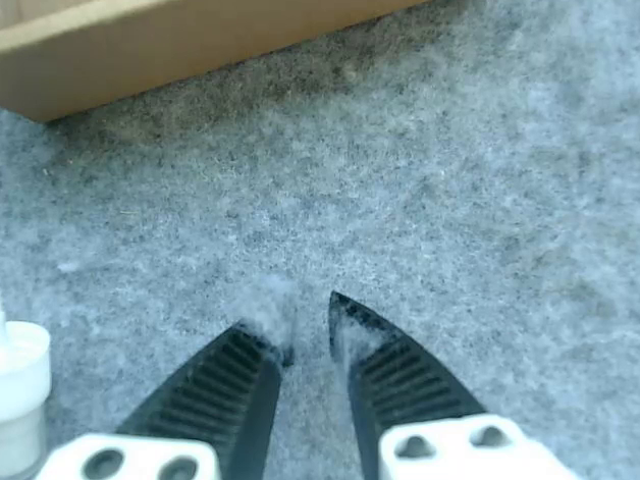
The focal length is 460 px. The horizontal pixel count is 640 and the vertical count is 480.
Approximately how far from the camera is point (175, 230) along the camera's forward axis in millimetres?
135

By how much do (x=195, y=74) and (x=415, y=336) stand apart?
3.91 inches

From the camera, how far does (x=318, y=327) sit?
12.9 cm

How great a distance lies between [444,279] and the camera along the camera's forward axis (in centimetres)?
12.7

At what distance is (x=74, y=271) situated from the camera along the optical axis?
0.14 metres

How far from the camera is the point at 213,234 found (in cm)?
13.3

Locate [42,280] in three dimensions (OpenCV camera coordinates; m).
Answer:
(-0.083, 0.012, 0.137)

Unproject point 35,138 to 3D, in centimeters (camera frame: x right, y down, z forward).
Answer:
(-8.7, -3.1, 14.1)

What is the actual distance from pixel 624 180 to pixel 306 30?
0.10 metres

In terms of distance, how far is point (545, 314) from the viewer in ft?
0.41

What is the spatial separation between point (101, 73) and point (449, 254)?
4.12 inches

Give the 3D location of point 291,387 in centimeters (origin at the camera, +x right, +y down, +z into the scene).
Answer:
(-0.8, 4.1, 12.9)

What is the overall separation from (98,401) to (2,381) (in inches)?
1.23

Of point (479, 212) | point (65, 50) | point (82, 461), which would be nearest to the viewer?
point (82, 461)

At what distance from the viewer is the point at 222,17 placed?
4.36 inches

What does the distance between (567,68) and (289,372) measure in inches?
4.49

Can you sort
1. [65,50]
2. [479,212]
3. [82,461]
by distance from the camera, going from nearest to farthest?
[82,461]
[65,50]
[479,212]

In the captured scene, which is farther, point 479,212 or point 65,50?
point 479,212

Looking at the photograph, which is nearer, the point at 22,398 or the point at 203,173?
the point at 22,398

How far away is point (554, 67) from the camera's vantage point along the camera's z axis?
0.13 meters

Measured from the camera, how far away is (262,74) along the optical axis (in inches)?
5.34

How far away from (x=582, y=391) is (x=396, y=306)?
53mm
